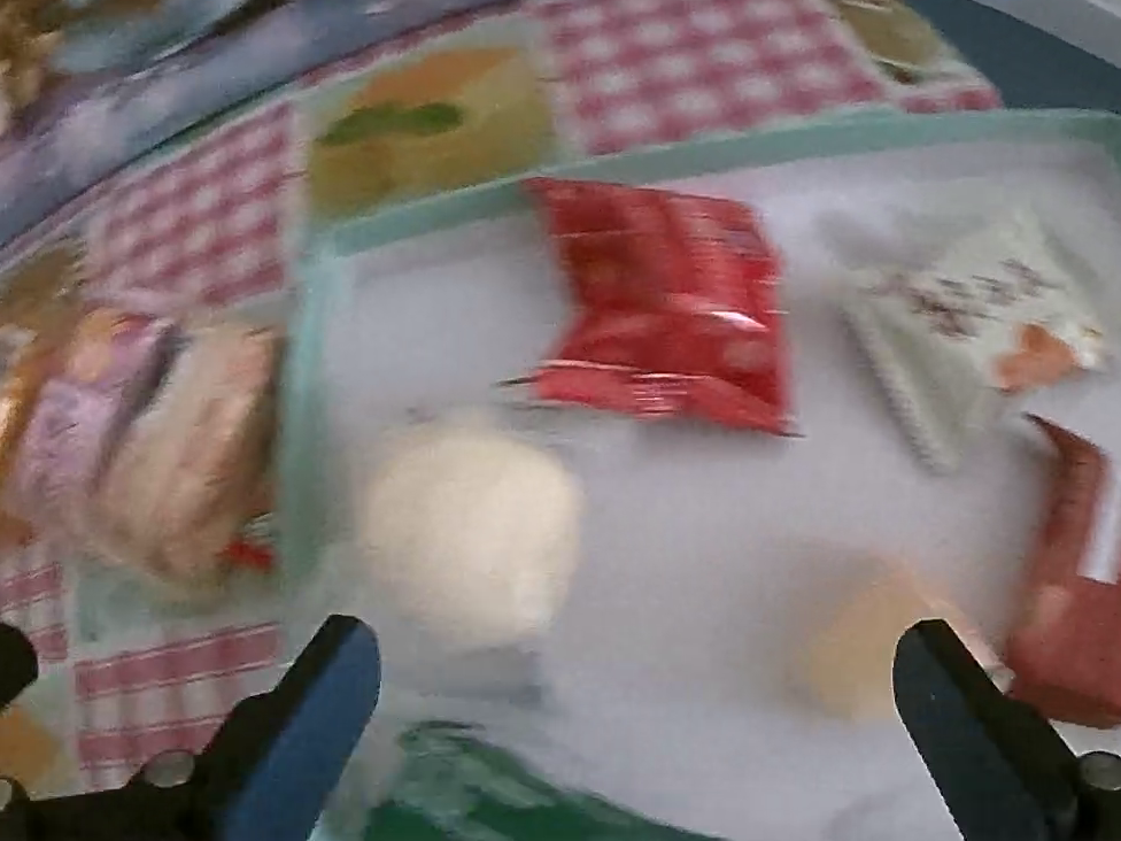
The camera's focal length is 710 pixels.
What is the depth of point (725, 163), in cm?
21.7
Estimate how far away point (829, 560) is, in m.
0.180
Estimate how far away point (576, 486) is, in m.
0.197
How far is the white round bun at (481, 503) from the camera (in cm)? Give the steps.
Physical size ≈ 5.0 cm
Endpoints: (423, 626), (515, 435)
Size in the image = √((515 - 423)² + (626 - 435)²) = 212 px
Depth = focal length × physical size / size in the image = 710 × 5.0 / 212 = 16.7 cm
